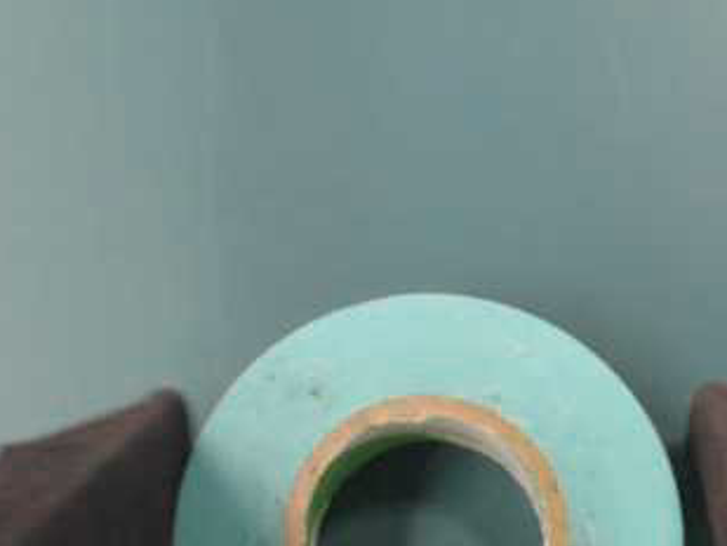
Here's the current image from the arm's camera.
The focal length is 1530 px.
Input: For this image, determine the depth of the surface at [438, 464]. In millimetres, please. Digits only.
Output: 172
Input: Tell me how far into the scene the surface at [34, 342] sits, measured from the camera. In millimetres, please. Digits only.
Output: 181
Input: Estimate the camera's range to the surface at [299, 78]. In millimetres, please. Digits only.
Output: 190
